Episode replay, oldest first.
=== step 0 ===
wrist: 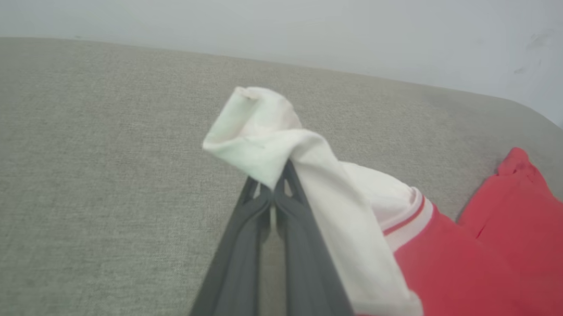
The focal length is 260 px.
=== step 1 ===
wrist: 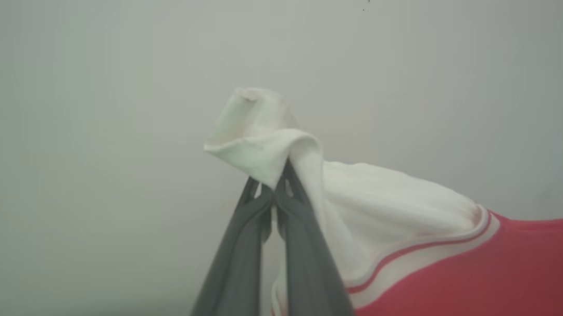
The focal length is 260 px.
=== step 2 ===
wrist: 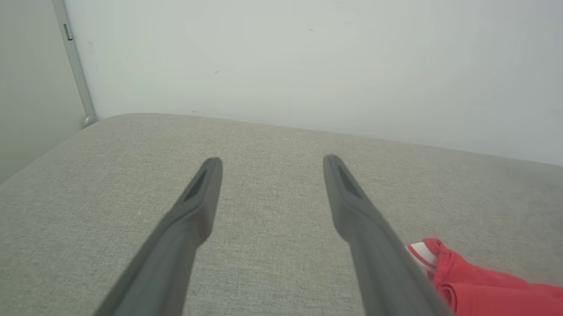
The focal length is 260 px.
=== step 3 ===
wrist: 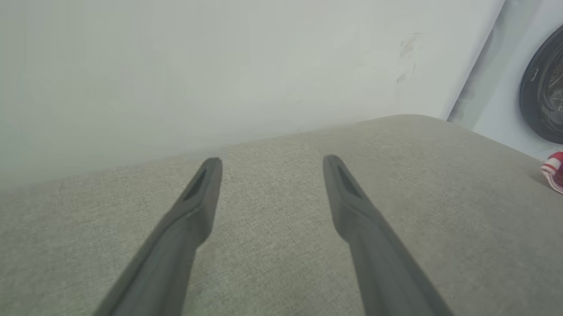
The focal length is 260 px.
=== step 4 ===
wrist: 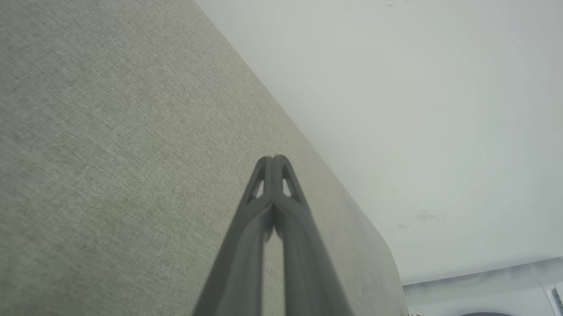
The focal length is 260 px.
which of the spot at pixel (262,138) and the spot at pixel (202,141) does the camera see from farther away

The farther one is the spot at pixel (262,138).

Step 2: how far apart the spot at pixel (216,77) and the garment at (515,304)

They're about 63.3 centimeters apart.

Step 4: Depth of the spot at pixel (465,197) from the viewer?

Approximately 84.4 centimeters.

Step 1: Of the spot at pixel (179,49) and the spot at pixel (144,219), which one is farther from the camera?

The spot at pixel (144,219), it's more distant.

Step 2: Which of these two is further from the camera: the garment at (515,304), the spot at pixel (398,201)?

That's the spot at pixel (398,201).

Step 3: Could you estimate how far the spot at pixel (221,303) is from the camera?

13.8 centimeters from the camera.

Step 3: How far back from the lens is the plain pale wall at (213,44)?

37.7 centimeters or so.

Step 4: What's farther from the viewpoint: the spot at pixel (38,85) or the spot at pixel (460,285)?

It's the spot at pixel (460,285).

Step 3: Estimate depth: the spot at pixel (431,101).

It's about 87.9 centimeters away.

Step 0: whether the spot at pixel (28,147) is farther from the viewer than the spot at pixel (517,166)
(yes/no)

No

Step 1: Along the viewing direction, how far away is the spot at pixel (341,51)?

Estimated at 39.3 centimeters.

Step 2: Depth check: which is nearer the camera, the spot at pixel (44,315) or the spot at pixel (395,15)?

The spot at pixel (44,315) sits closer.

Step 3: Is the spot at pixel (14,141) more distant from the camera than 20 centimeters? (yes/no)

Yes

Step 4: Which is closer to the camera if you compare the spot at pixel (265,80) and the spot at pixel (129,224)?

The spot at pixel (129,224), it seems.

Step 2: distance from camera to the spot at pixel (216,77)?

The depth is 62.2 centimeters.

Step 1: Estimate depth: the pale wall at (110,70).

It's 34.9 centimeters away.

